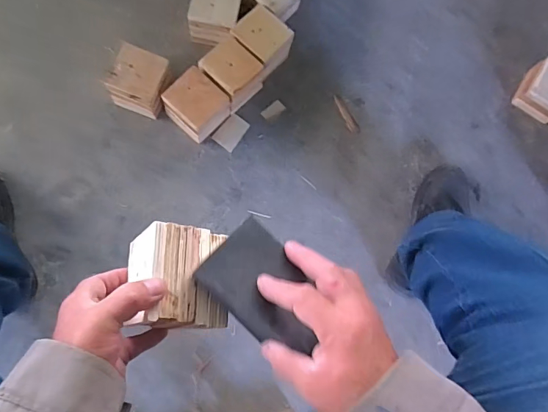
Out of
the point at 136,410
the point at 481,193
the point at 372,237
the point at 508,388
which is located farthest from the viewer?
the point at 481,193

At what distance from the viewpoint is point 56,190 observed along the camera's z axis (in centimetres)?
78.9

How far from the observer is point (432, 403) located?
0.291 m

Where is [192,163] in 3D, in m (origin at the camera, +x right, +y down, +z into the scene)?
(-0.165, -0.083, 0.833)

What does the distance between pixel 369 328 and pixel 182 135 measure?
2.077 feet

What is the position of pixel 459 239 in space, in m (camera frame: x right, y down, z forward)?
(0.273, 0.052, 0.631)

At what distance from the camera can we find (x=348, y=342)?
0.300 m

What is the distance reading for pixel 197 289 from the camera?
375 millimetres

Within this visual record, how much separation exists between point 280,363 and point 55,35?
2.675 feet

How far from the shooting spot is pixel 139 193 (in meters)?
0.802

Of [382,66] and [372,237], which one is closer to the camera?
[372,237]

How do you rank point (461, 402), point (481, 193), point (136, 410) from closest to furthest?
point (461, 402)
point (136, 410)
point (481, 193)

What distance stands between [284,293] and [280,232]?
46.1 centimetres

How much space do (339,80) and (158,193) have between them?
0.446 m

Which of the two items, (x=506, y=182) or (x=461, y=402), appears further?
(x=506, y=182)

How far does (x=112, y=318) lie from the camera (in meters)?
0.315

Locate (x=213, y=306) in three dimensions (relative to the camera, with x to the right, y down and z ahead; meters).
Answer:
(-0.057, 0.094, 0.379)

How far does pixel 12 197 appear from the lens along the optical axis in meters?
0.772

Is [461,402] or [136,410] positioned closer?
[461,402]

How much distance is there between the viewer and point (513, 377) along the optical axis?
36.1 cm

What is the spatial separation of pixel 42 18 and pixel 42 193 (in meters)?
0.347

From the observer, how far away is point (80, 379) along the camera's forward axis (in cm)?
29.2

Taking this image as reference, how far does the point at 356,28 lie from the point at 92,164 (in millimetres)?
629
